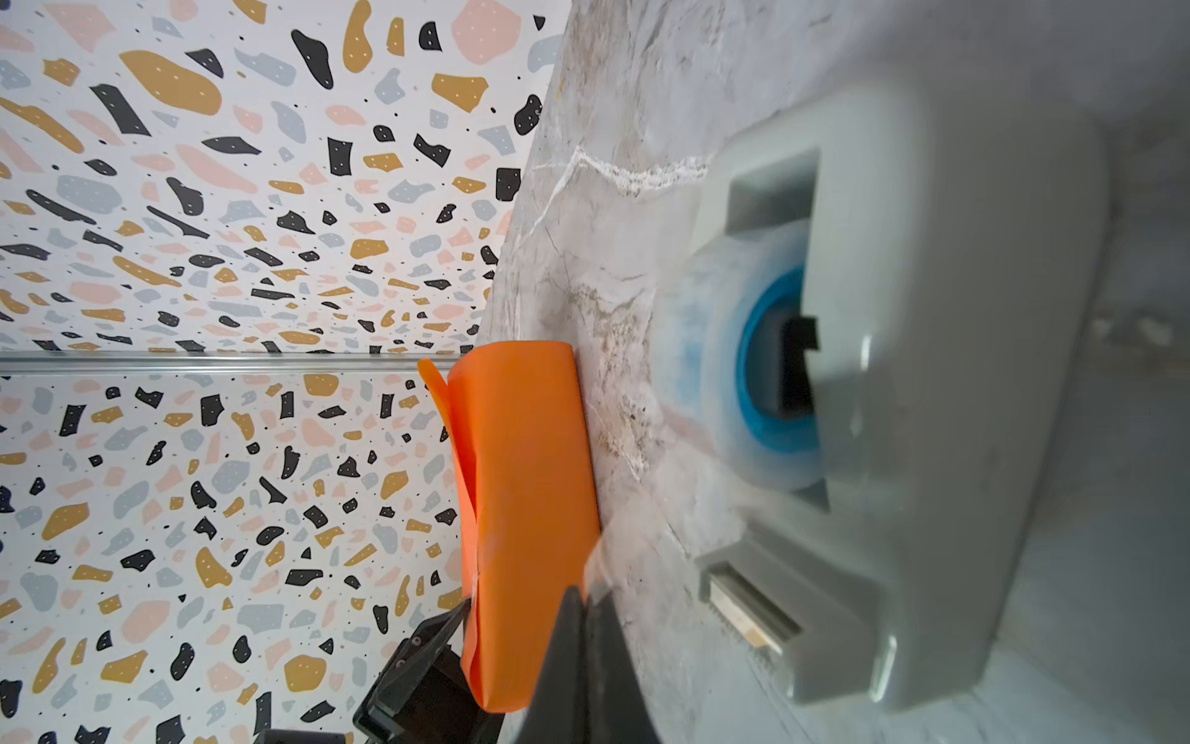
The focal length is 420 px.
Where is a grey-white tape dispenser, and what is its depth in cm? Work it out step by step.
Pixel: (934, 385)
Edge pixels: (779, 654), (932, 89)
Span in pixels = sqrt((932 - 779)**2 + (654 - 89)**2) = 585 px
Real span ~ 9.4 cm
Depth = focal length * real span / span in pixels = 420 * 9.4 / 585 = 6.7 cm
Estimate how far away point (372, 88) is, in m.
0.419
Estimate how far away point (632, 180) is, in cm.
23.3
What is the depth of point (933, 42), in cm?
9.7
